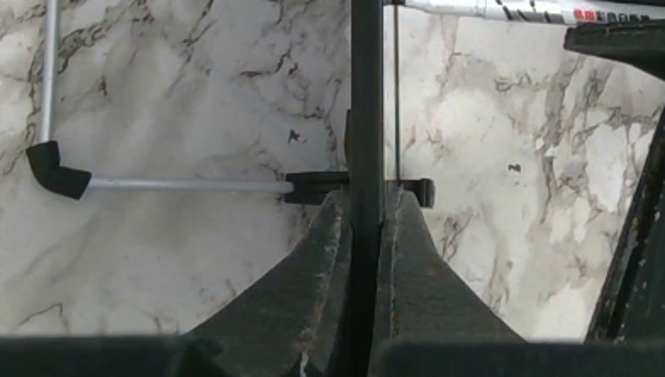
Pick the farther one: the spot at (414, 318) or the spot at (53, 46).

The spot at (53, 46)

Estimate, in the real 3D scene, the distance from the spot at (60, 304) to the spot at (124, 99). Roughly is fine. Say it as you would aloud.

Eighty millimetres

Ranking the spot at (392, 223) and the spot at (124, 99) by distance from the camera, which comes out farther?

The spot at (124, 99)

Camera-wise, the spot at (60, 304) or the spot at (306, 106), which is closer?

The spot at (60, 304)

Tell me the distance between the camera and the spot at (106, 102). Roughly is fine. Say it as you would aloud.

Two hundred ninety-four millimetres

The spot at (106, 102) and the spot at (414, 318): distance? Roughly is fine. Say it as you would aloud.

Two hundred thirty-seven millimetres

